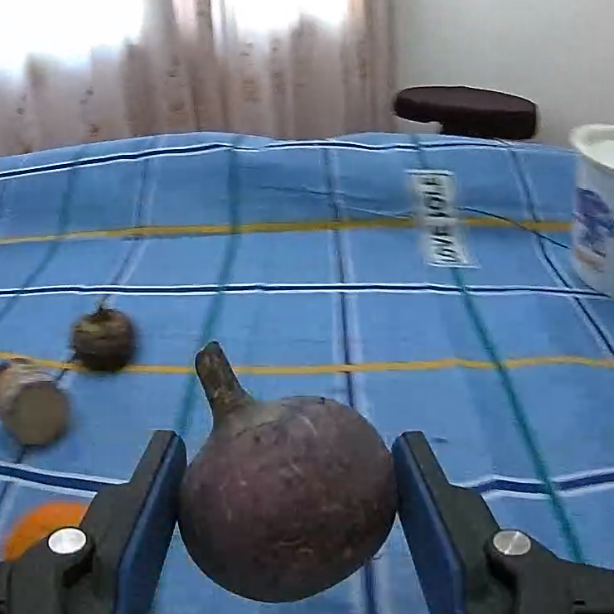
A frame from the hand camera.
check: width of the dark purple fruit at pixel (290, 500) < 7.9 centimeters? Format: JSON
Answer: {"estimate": true}
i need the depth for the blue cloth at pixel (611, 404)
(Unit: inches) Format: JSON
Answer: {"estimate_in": 8.2}
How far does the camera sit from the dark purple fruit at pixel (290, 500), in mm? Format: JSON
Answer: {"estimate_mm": 93}
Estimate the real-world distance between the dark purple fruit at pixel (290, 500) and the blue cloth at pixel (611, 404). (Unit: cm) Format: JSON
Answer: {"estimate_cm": 19.7}
